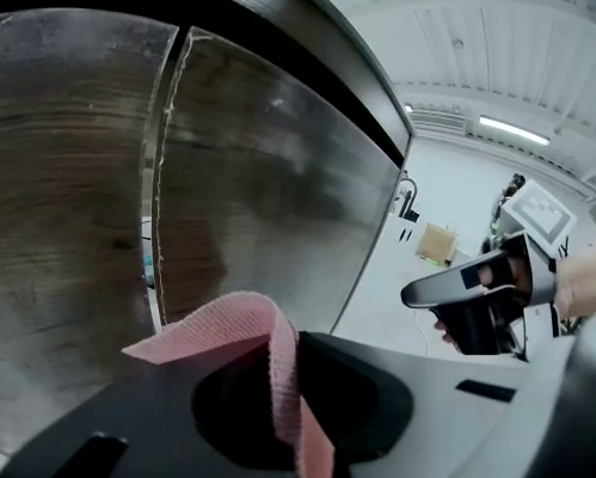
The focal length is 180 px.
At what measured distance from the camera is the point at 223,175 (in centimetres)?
11.4

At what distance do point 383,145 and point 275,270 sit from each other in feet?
0.814

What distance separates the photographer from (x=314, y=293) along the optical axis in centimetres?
27.6

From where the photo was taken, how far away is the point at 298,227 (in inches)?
7.36

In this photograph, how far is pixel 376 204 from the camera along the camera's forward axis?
29.9 cm

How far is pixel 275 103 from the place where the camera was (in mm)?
114

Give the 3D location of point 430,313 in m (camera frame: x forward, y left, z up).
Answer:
(1.177, -1.040, -0.571)

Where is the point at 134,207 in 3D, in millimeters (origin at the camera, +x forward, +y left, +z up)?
(81, 94, 19)

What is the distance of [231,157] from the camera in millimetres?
112

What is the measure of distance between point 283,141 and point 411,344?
3.815 feet

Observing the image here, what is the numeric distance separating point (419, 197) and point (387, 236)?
355.6 cm

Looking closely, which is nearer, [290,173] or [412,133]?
[290,173]

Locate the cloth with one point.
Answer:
(283, 377)

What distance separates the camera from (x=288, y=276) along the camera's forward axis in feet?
0.691

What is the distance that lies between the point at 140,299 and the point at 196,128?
123mm

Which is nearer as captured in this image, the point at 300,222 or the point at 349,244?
the point at 300,222

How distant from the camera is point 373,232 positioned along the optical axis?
0.337 metres

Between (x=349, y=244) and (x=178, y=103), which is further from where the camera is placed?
(x=349, y=244)
